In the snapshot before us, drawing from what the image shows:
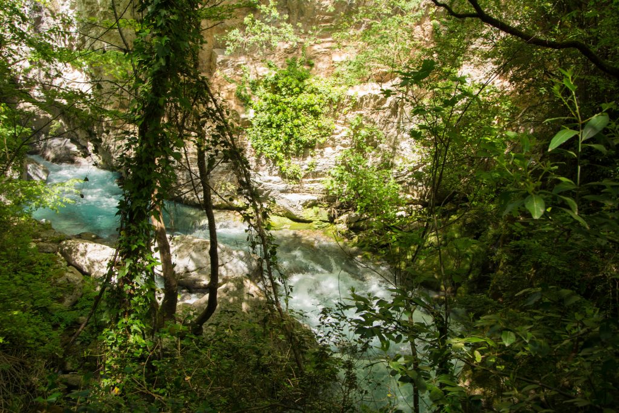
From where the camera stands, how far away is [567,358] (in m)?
1.52

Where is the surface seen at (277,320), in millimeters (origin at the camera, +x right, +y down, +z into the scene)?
(-307, 1107, 3346)

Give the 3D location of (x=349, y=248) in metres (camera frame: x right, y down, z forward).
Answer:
(1.04, 1.08, 8.95)

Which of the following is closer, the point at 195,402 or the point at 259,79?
the point at 195,402

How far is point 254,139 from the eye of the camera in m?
11.3

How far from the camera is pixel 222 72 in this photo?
1221 centimetres

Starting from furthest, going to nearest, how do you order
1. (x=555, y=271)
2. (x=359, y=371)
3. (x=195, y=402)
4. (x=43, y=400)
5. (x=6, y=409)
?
(x=359, y=371), (x=555, y=271), (x=6, y=409), (x=195, y=402), (x=43, y=400)

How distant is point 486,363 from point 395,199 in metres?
6.19

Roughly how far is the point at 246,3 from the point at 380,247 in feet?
19.2

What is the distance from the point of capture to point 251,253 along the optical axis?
3.64 metres

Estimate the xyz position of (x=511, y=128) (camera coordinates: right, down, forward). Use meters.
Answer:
(2.92, -1.13, 5.01)

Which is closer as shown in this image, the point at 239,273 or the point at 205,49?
the point at 239,273

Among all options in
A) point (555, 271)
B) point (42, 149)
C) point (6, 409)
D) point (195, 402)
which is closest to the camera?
point (195, 402)

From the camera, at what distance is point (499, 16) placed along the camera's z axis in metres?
5.09

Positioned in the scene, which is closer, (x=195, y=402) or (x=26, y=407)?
(x=195, y=402)

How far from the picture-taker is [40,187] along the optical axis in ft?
20.9

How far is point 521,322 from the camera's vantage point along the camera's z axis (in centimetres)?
193

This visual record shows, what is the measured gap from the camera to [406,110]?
10.5 meters

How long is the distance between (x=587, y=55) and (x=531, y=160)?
6.84 ft

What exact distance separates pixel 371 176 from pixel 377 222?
3863 millimetres

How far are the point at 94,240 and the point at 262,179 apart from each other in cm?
498

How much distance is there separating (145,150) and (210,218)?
1464mm

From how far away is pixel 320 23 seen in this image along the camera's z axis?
11930mm
